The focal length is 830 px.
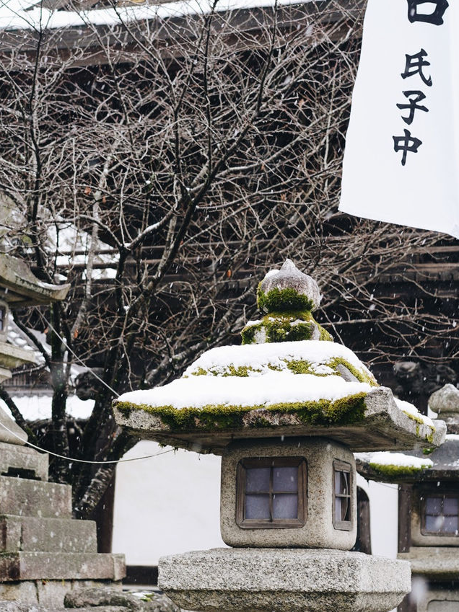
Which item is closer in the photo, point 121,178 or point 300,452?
point 300,452

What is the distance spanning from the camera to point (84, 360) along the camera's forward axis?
933 centimetres

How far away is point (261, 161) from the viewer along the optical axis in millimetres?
7391

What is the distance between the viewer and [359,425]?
394 cm

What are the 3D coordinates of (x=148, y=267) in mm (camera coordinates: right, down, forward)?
(-900, -424, 9257)

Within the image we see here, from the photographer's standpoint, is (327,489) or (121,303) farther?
(121,303)

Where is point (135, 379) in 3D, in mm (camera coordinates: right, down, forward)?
(-1090, 852, 9655)

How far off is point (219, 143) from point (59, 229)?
1.60 meters

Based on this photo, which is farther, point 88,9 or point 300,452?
point 88,9

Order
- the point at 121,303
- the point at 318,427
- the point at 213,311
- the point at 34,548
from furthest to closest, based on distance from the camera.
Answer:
the point at 213,311
the point at 121,303
the point at 34,548
the point at 318,427

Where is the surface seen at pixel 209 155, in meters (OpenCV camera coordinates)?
(-0.16, -1.24, 6.88)

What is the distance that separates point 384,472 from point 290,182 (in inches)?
115

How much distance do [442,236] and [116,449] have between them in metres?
4.06

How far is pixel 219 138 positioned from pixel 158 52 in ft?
3.07

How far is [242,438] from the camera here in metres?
4.50

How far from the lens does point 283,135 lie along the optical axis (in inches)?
370

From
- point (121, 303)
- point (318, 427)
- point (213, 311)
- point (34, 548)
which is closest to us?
point (318, 427)

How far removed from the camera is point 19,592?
576 centimetres

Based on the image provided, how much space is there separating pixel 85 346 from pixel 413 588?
474 centimetres

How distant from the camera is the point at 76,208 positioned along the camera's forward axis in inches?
304

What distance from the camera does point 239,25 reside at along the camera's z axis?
8.12m

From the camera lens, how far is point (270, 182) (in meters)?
9.22

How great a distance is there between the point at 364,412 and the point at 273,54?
545 cm
